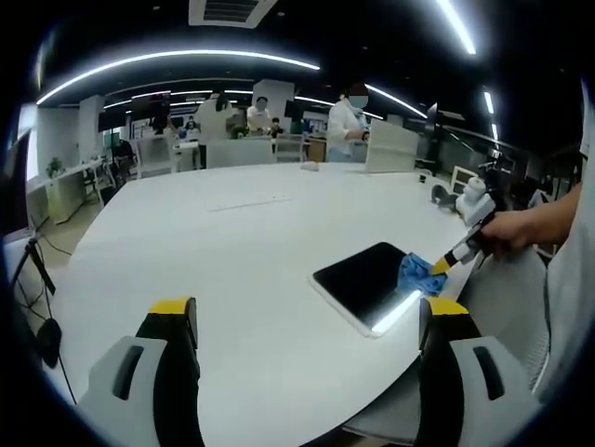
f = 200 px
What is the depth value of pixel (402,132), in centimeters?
130.7 cm
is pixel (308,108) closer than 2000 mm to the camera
no
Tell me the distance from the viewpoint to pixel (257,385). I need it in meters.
0.170 m
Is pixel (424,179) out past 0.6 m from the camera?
yes
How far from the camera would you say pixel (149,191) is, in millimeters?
826 mm
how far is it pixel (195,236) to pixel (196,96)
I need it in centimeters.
593.7 cm
